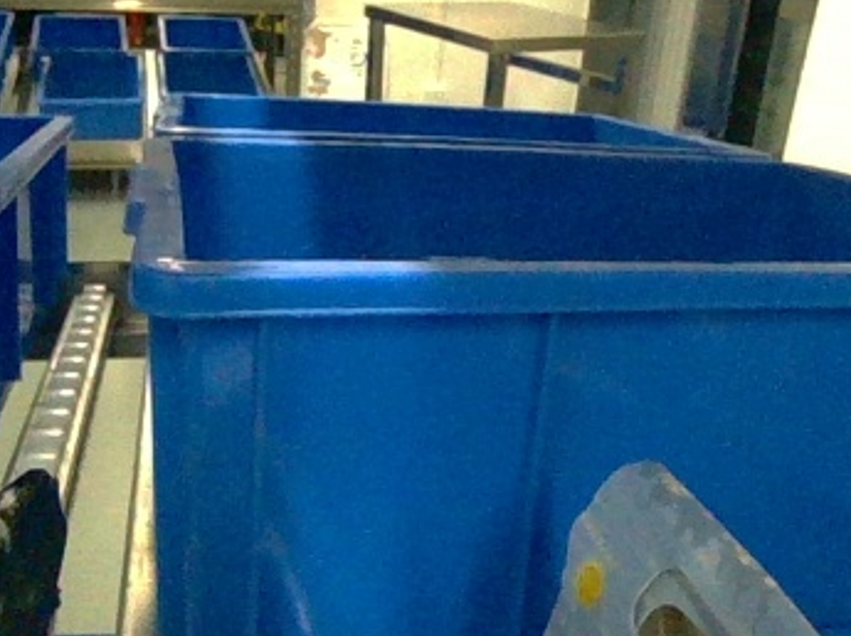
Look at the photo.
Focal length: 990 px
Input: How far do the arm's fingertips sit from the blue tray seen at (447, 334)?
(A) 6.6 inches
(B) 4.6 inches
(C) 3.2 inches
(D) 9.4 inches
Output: D
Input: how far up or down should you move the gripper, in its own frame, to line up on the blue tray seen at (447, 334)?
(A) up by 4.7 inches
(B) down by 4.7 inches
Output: B
